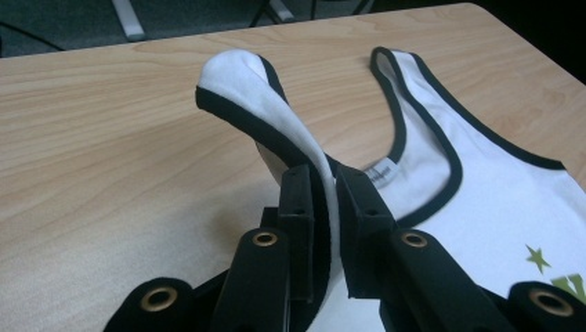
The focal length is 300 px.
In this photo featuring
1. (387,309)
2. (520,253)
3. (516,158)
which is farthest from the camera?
(516,158)

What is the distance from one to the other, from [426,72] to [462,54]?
0.335 feet

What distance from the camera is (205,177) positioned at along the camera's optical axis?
7.22 inches

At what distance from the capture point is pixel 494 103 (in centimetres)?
30.5

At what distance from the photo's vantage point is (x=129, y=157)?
7.06 inches

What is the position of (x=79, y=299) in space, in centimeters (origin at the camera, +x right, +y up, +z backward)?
(-9.6, -6.1, -13.5)

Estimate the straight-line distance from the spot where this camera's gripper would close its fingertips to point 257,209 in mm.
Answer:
76

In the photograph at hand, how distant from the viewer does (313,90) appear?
25.1 centimetres

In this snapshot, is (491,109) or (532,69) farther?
(532,69)

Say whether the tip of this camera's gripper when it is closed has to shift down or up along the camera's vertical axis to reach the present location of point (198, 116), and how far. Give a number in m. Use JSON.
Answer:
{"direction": "up", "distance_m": 0.041}

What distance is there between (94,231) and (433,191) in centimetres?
21.2

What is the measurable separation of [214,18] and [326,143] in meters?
1.482

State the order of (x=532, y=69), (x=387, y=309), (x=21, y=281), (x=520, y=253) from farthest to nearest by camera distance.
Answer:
(x=532, y=69) → (x=520, y=253) → (x=21, y=281) → (x=387, y=309)

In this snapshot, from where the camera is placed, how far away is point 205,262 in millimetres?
156

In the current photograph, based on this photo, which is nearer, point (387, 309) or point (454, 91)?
point (387, 309)

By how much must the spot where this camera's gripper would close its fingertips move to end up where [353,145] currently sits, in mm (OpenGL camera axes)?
(36, 22, -114)

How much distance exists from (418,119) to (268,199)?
0.152 metres

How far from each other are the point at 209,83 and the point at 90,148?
122mm

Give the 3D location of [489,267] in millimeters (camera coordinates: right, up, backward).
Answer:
(127, -65, -189)

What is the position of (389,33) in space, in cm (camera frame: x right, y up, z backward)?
(10.9, 14.8, -33.4)

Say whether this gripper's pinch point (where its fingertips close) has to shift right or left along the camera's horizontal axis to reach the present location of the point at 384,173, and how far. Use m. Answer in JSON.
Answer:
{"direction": "right", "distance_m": 0.054}

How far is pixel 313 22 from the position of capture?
12.20 inches

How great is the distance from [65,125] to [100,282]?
0.334 ft

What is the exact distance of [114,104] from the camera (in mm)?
198

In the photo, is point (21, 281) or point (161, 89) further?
point (161, 89)

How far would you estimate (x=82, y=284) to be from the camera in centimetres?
13.8

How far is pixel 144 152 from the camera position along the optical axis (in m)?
0.183
